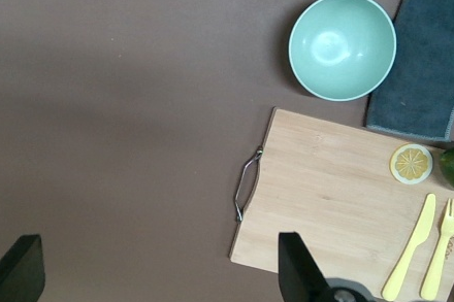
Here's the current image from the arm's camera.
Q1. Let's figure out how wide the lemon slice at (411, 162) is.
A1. 5.9 centimeters

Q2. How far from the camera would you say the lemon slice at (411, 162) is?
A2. 55.2 centimeters

